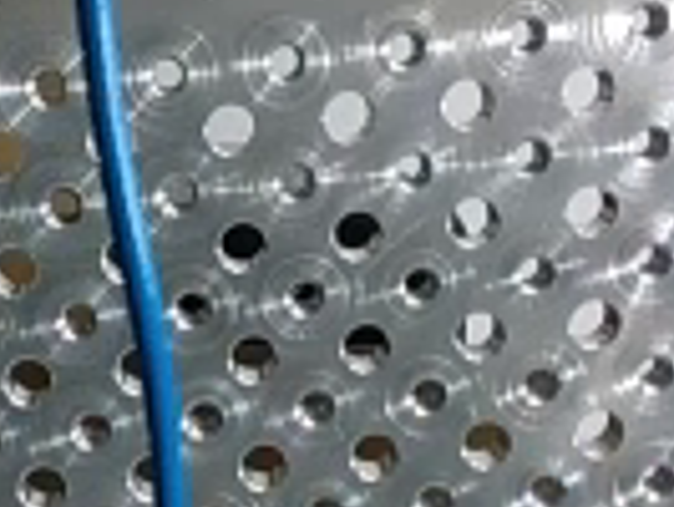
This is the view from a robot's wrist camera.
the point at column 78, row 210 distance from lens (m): 0.265
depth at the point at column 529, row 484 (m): 0.277
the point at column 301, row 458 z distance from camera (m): 0.271
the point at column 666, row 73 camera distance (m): 0.266
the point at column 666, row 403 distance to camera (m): 0.276
